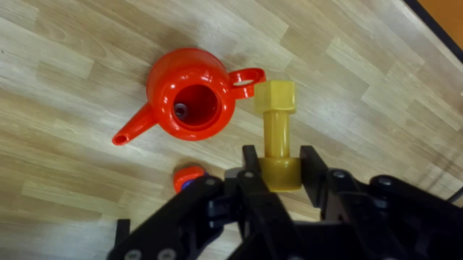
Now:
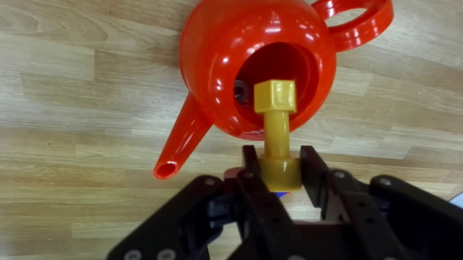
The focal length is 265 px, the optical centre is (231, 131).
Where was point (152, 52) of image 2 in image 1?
[131, 72]
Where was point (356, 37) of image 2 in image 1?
[245, 92]
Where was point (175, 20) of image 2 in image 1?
[151, 57]
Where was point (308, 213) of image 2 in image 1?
hidden
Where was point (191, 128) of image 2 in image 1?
[143, 121]
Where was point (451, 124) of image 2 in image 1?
hidden
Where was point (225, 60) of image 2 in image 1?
[172, 86]
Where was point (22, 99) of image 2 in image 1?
[33, 77]
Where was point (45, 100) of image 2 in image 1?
[48, 82]
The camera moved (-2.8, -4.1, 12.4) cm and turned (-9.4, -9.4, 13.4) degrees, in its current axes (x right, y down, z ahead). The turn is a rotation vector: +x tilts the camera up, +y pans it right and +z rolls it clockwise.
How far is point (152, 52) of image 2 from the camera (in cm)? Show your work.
Same point in image 1: (131, 72)
Lens distortion: small
Corrected for the turn = (131, 72) rotated by (9.4, 9.4, -13.4) degrees = (159, 49)
Disparity in x = 159 - 152 = 7 px, too small to triangulate
Depth by eye: about 21.3 cm
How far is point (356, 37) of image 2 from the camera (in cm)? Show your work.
Same point in image 1: (245, 92)
Lens distortion: small
Corrected for the turn = (245, 92) rotated by (9.4, 9.4, -13.4) degrees = (275, 37)
Disparity in x = 275 - 356 = -81 px
Pixels from centre = 275 - 231 = 44 px
Depth = (focal length * move right - pixels from centre * move ahead) / disparity = (265 * (-2.8) - 44 * 12.4) / (-81) = (-742 - 545.6) / (-81) = -1287.6 / (-81) = 15.9 cm
